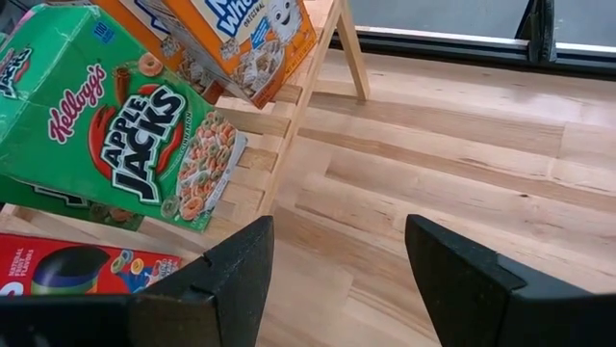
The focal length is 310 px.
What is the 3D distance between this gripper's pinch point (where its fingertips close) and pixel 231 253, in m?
0.046

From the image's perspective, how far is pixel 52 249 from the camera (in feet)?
0.444

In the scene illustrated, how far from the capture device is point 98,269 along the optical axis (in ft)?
0.506

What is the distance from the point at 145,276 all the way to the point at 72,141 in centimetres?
9.0

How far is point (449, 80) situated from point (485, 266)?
1.194 feet

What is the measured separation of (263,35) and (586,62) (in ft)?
1.130

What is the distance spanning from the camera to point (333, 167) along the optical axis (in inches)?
15.28

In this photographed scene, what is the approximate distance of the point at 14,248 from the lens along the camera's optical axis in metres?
0.123

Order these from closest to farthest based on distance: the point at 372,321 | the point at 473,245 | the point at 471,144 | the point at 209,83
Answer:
the point at 473,245 < the point at 209,83 < the point at 372,321 < the point at 471,144

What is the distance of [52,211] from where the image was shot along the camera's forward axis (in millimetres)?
175

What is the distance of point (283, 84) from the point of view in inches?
9.27

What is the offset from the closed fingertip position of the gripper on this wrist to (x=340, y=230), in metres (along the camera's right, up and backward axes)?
(0.019, -0.047, -0.250)

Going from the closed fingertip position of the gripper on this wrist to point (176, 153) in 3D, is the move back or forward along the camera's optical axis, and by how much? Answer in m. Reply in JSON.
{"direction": "forward", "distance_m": 0.065}

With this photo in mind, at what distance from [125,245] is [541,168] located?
38.9 cm

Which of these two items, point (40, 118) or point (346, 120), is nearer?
point (40, 118)

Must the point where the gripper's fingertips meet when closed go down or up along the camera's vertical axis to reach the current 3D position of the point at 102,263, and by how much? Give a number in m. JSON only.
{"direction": "down", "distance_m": 0.027}

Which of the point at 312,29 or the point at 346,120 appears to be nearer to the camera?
the point at 312,29

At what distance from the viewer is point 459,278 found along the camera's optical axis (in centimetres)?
7.3

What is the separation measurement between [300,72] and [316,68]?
18 mm

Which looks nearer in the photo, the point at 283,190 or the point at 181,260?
the point at 181,260

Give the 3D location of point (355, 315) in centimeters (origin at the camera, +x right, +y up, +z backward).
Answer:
(4.3, -14.8, -32.4)

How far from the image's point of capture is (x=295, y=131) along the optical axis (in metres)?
0.236

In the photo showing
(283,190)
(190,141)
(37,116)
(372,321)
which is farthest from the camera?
(283,190)

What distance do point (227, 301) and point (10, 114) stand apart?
113mm

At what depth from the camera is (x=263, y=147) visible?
0.222 metres

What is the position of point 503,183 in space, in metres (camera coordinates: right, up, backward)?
(0.198, -0.010, -0.325)

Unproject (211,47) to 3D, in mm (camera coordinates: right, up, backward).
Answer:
(-57, 70, -171)
